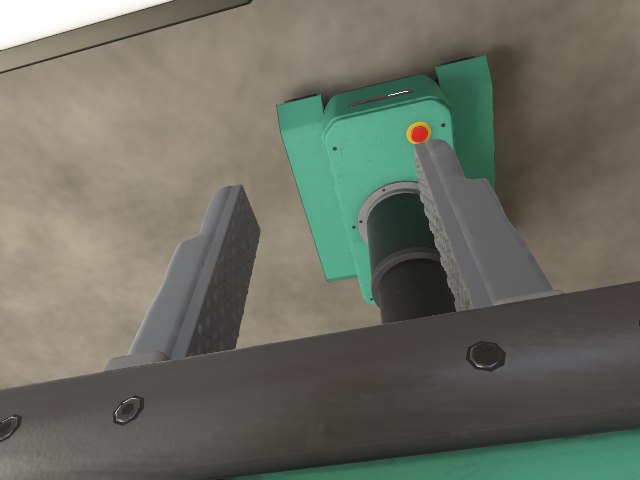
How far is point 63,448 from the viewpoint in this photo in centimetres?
6.3

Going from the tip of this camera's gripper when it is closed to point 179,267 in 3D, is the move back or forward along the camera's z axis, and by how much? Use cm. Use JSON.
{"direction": "back", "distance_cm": 3.5}

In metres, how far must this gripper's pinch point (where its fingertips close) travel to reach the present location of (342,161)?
0.801

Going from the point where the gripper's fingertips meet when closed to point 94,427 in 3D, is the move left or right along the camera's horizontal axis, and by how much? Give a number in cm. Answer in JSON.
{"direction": "left", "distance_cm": 3.6}

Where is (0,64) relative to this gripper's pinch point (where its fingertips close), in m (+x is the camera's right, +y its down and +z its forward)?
(-0.295, -0.143, 0.262)

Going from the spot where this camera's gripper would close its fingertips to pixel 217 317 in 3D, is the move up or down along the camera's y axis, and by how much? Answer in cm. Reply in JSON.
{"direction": "down", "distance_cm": 3.5}

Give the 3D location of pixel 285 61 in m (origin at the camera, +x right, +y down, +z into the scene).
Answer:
(-0.080, -0.415, 1.057)

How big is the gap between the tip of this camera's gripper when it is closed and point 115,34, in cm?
34.5

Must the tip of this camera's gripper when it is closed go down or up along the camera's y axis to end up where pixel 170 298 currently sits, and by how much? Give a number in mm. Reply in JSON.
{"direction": "down", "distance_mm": 30}

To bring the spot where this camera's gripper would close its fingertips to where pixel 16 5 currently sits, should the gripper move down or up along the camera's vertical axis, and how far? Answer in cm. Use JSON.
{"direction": "up", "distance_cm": 15.8}

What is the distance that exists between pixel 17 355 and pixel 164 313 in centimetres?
197.6

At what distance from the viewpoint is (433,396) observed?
0.055 meters

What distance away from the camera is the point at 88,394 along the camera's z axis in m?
0.071

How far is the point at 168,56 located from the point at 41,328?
111.7cm

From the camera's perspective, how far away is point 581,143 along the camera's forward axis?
3.761 feet

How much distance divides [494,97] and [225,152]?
2.243ft

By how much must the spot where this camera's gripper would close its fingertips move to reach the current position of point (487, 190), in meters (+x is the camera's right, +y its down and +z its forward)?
(0.036, 0.005, -0.042)

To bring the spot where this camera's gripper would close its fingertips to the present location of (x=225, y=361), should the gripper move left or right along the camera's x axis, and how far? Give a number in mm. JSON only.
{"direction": "left", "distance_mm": 18}

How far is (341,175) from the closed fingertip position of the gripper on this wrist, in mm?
814

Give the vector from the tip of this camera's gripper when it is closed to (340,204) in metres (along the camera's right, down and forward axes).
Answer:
(0.041, -0.061, 0.849)
